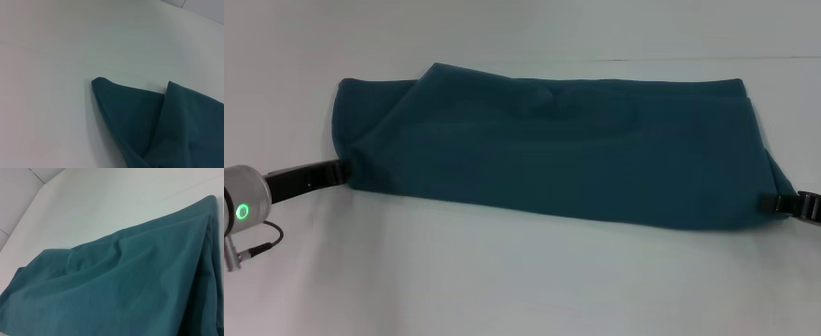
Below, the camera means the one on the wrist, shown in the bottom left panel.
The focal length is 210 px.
What's the z-distance of the rumpled blue shirt @ (122, 283) from the camera? Roughly is fine.
31 cm
Which sits further from the lens, the point at (210, 328) or the point at (172, 223)?
the point at (172, 223)
Depth of the point at (163, 324) from the viewer? Roughly is fine.
23 cm
i need the depth for the point at (160, 305)
Roughly is fine.
25 cm
What's the distance from my viewpoint to the point at (106, 308)? Roughly is fine.
30 cm
What's the length of the vector from the rumpled blue shirt @ (122, 283) to the point at (172, 223)? Roughly is fine.
12 cm
From the camera's point of view, is the point at (89, 214) or the point at (139, 254) farther away?
the point at (89, 214)
